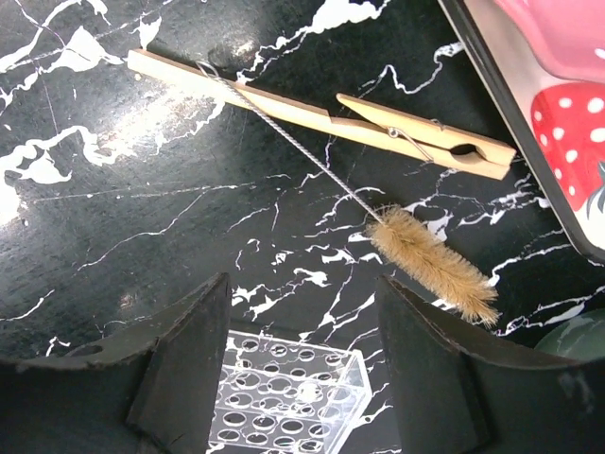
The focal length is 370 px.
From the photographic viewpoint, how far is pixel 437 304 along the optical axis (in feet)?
0.78

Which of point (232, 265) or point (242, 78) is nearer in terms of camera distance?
point (242, 78)

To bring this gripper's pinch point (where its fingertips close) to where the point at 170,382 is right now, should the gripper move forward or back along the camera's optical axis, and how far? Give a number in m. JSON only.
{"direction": "back", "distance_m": 0.070}

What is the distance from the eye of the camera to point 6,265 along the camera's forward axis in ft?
0.67

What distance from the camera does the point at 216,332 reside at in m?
0.12

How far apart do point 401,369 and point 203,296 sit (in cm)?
6.1

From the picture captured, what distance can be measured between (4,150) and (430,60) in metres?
0.20

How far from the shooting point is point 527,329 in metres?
0.26

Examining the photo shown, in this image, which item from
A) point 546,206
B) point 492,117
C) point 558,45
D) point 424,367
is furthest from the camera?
point 546,206

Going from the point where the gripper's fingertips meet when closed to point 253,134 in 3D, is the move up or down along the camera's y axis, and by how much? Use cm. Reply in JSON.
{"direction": "up", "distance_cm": 6.5}

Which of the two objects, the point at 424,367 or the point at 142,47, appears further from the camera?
the point at 142,47

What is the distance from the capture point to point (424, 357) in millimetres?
82

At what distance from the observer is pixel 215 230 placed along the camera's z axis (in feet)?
0.66

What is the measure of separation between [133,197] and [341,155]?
10.8 centimetres

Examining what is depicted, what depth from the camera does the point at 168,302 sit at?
22.3 cm

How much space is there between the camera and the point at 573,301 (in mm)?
246

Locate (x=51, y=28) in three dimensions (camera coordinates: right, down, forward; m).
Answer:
(-0.104, -0.082, 0.149)

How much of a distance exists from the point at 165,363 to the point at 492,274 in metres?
0.21

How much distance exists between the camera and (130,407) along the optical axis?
0.06 meters

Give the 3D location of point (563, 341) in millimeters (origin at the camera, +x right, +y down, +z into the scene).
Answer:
(171, 74, 243)

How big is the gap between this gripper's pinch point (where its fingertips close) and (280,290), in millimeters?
78

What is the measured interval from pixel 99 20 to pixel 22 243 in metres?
0.12

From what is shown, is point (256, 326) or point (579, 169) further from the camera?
point (256, 326)

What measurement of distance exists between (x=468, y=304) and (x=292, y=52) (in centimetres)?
16.3

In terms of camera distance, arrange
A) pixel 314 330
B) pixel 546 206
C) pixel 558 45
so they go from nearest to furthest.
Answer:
pixel 558 45, pixel 546 206, pixel 314 330

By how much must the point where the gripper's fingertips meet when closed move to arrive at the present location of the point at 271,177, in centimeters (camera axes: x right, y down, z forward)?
(-1.6, -4.6, 3.8)

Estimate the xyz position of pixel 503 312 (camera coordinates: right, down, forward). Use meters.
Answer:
(0.132, 0.055, 0.246)
